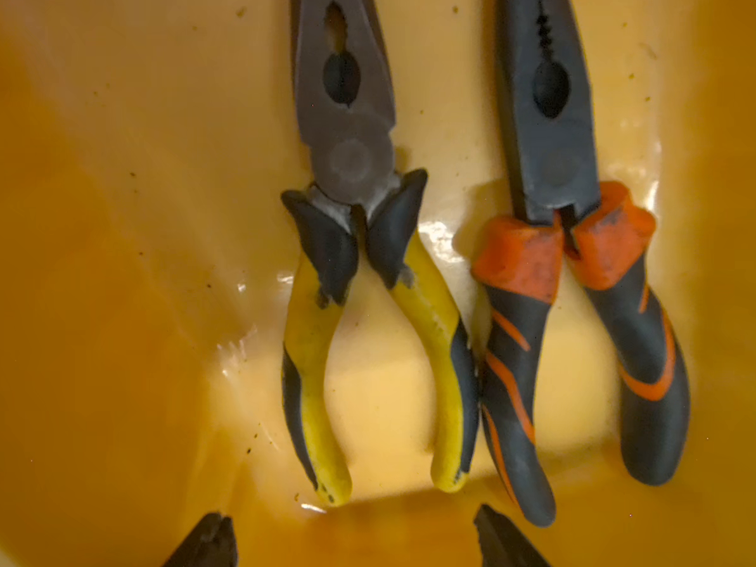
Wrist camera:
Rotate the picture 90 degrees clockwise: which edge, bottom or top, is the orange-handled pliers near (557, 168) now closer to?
Bottom.

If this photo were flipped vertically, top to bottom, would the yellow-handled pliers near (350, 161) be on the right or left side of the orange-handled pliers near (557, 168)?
Left.

